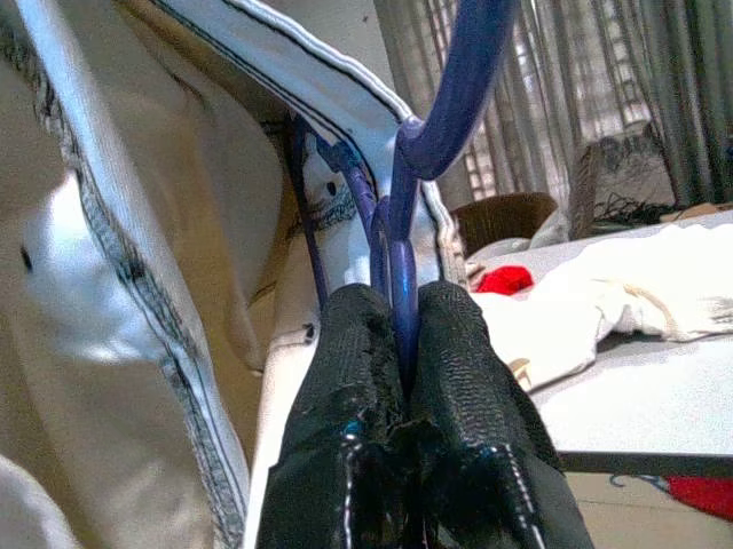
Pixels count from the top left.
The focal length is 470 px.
Prompt: How far is the spot at (692, 233) from where the picture was taken?
Response: approximately 0.518 meters

Prompt: The spot at (613, 416) or the spot at (526, 405), which one's closer?
Response: the spot at (526, 405)

Prompt: Quick one: the spot at (647, 351) nearer the lens than the spot at (391, 262)? Return a boolean.
Response: false

